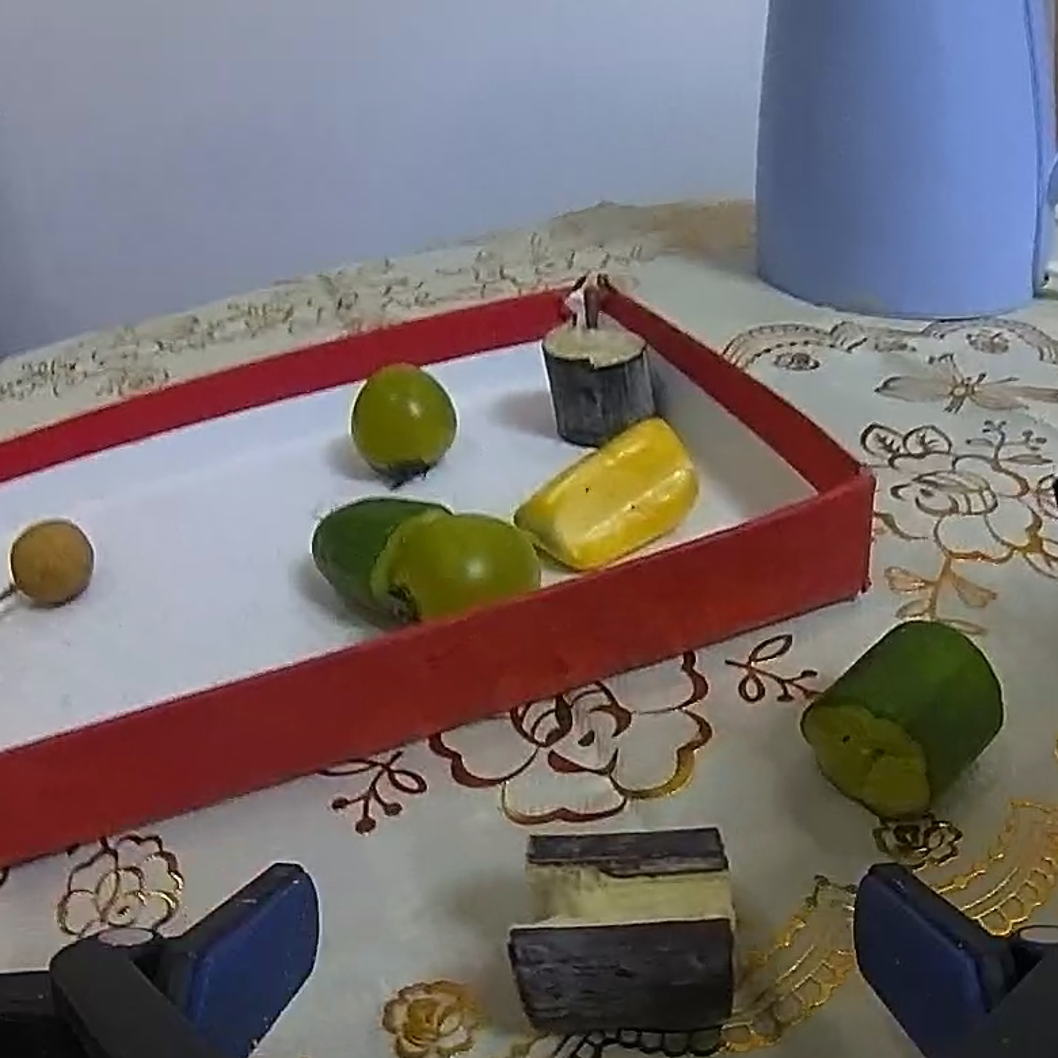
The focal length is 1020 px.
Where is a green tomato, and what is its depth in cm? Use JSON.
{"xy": [404, 410], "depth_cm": 31.9}
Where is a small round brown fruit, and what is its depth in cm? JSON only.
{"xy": [50, 558], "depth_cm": 27.5}
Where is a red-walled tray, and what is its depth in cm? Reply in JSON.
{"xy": [57, 741], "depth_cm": 18.9}
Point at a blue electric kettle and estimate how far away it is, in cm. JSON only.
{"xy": [909, 166], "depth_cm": 41.3}
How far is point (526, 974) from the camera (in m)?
0.15
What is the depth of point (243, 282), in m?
1.12
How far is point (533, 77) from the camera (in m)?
0.98
